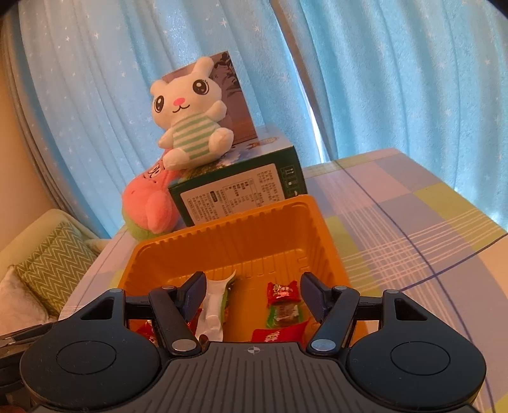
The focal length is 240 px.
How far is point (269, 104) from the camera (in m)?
0.53
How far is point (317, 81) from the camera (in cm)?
48.0
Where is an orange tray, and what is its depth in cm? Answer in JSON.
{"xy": [274, 243], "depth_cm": 31.6}
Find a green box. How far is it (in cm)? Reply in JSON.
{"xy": [260, 172], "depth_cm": 33.7}
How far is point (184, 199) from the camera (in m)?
0.36
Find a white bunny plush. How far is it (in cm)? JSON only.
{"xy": [187, 106], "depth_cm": 32.1}
